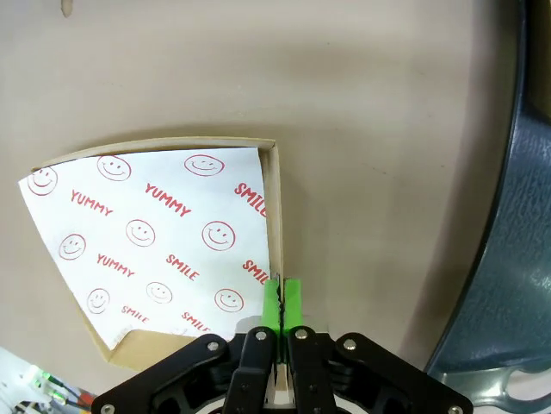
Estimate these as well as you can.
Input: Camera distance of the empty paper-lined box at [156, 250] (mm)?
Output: 155 millimetres
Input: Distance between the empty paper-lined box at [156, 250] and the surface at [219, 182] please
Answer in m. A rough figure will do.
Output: 0.05 metres
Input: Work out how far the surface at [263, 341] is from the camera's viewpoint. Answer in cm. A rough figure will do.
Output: 10 centimetres
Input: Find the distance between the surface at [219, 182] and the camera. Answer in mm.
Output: 135 millimetres
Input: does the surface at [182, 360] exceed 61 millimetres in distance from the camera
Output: yes
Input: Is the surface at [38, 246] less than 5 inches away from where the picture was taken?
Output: no
